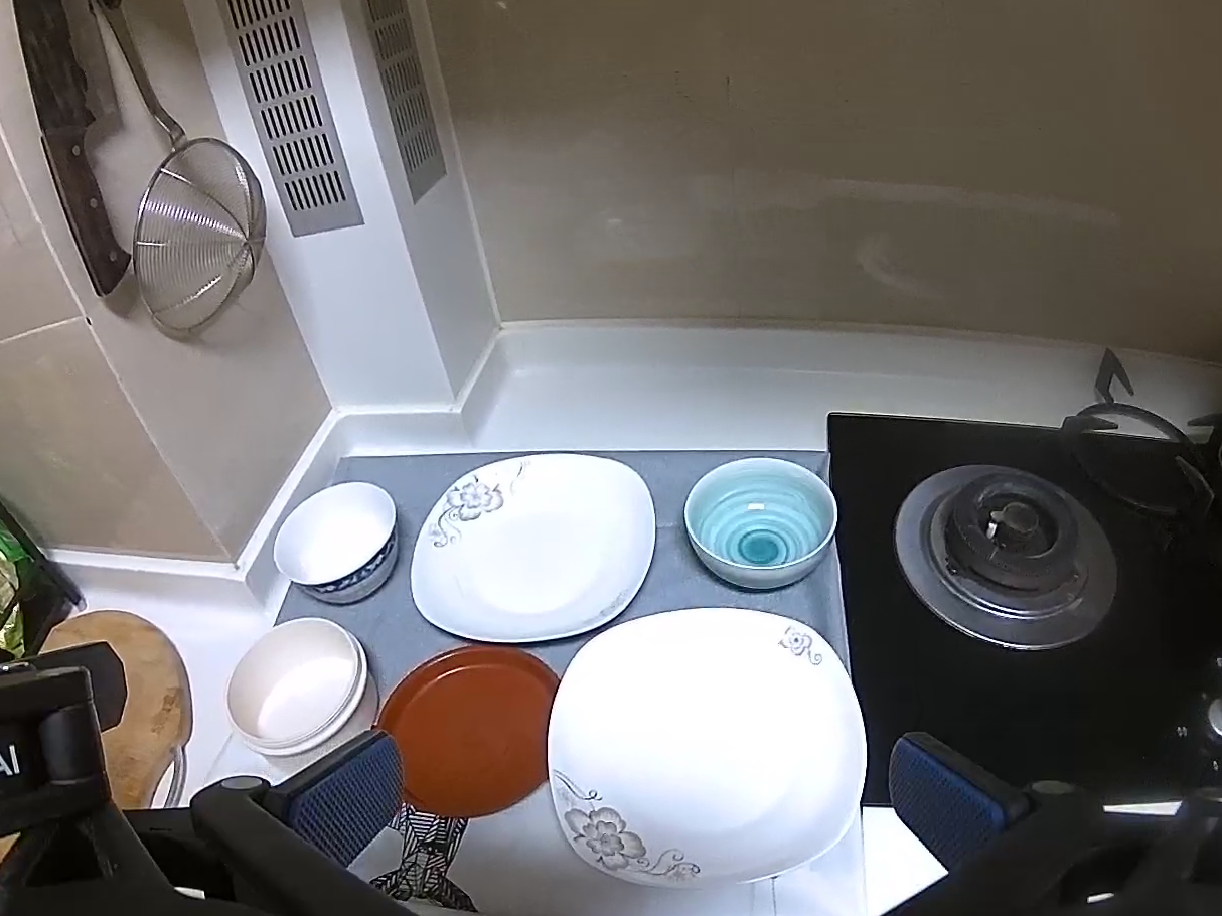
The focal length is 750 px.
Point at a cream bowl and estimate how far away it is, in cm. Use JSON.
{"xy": [300, 699], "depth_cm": 54.5}
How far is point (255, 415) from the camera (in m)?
0.606
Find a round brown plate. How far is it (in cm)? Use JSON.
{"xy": [469, 726], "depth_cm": 52.6}
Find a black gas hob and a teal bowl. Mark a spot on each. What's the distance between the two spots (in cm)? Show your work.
Black gas hob: pixel (1015, 549), depth ≈ 55.1 cm
Teal bowl: pixel (761, 521), depth ≈ 62.7 cm
Difference across the image ≈ 20.1 cm
Depth difference = 62.7 - 55.1 = 7.6 cm
Straight-line distance = √(difference across the image² + depth difference²) = √(20.1² + 7.6²) = 21.5 cm
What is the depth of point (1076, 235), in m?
0.607
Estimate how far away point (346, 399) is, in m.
0.721
